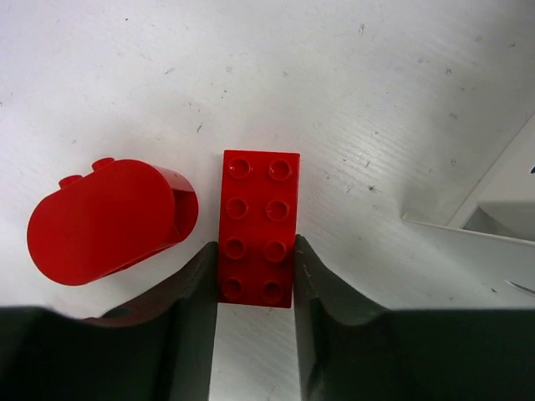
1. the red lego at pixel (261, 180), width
3 centimetres
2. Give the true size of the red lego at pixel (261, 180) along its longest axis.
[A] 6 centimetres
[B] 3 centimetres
[A]
